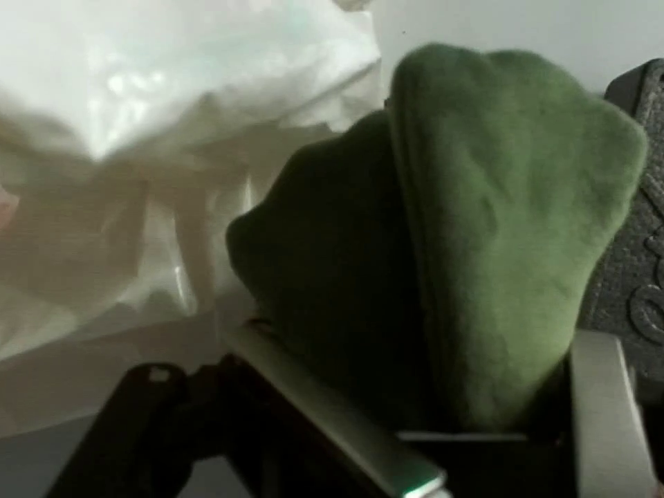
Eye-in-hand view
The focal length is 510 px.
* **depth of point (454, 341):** 3.7 in
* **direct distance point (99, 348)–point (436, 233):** 7.4 in
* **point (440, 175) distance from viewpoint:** 3.7 in
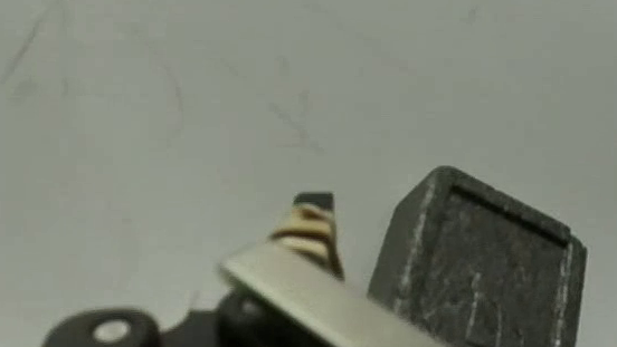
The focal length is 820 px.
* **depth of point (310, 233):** 5.5 in
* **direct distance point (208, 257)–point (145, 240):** 0.7 in
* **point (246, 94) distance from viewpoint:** 9.1 in
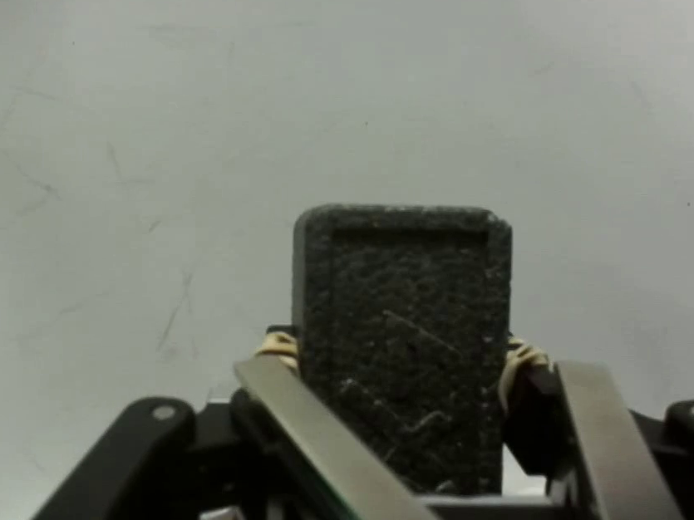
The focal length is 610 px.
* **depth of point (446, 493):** 5.5 in
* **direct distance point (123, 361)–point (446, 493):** 5.6 in
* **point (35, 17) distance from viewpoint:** 8.6 in
